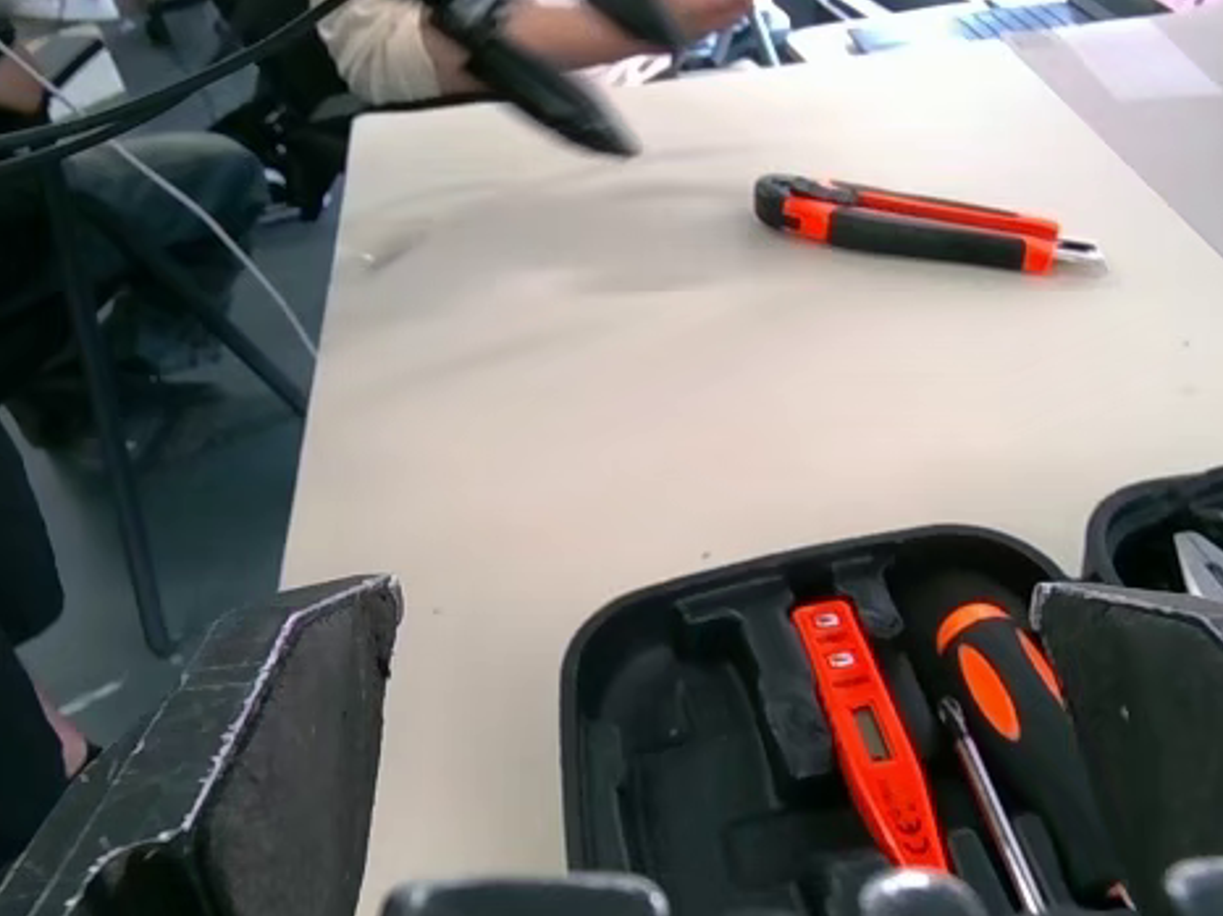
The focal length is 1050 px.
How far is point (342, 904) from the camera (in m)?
0.081
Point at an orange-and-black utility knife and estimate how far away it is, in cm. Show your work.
Pixel: (849, 216)
Edge pixels: (755, 200), (1102, 258)
Span in the image = sqrt((1102 - 755)**2 + (258 - 200)**2) = 352 px
Physical span ~ 15.0 cm
Distance = focal length * physical span / span in the image = 1050 * 15.0 / 352 = 44.7 cm
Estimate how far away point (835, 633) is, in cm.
27.7
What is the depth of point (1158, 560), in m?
0.291
